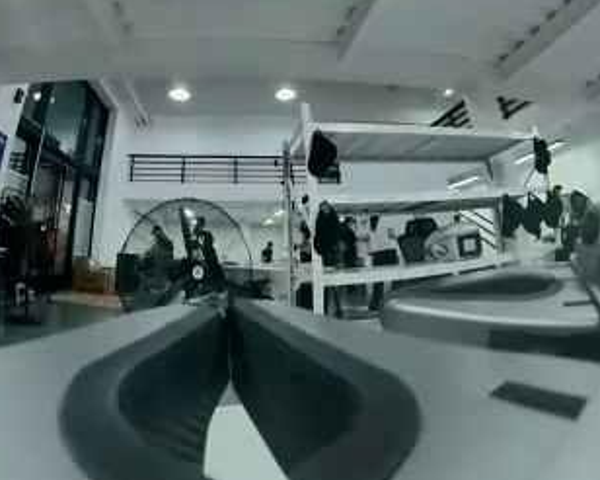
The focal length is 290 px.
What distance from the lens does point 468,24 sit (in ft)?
6.805

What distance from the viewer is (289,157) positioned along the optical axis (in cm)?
212.8

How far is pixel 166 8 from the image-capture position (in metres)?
1.544

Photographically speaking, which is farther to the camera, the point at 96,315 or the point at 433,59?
the point at 96,315

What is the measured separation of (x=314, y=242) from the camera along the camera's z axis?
1545mm

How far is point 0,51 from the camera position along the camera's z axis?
1.413 meters

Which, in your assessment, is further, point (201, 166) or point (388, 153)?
point (201, 166)

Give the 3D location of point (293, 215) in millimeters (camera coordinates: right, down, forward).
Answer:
(-46, -171, 2137)

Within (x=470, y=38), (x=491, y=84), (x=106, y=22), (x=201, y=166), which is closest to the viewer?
(x=106, y=22)

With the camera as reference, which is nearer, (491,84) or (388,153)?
(388,153)

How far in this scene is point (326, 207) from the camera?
155.2cm

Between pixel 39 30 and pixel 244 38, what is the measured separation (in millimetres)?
1794

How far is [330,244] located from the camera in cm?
153.7

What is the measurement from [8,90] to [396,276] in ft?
14.473

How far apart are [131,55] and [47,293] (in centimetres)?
407.0

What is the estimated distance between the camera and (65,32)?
57.78 inches

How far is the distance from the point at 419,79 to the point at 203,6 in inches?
81.27

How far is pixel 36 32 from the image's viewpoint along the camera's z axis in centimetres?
135.7

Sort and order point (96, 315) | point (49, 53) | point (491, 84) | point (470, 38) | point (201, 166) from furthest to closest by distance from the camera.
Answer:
point (201, 166) > point (96, 315) > point (491, 84) > point (470, 38) > point (49, 53)

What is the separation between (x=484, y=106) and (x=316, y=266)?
8.356 feet

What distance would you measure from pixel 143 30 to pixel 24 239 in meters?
2.858

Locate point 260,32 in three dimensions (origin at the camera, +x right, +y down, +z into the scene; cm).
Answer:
(-25.8, -166.6, 198.2)

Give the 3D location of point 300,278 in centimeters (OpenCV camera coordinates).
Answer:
(0.9, 26.5, 212.4)
